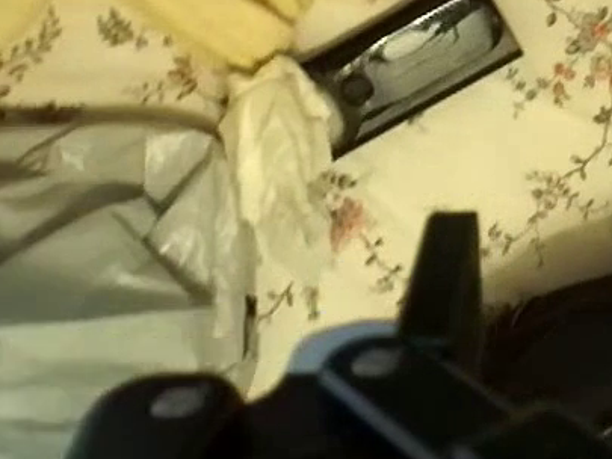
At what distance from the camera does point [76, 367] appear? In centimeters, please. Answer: 58.0
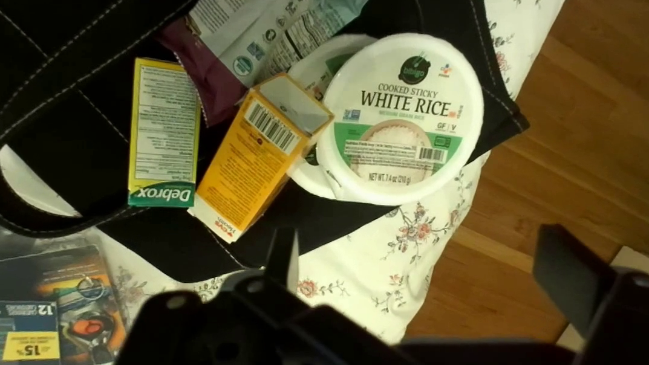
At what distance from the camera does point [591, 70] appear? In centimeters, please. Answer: 139.8
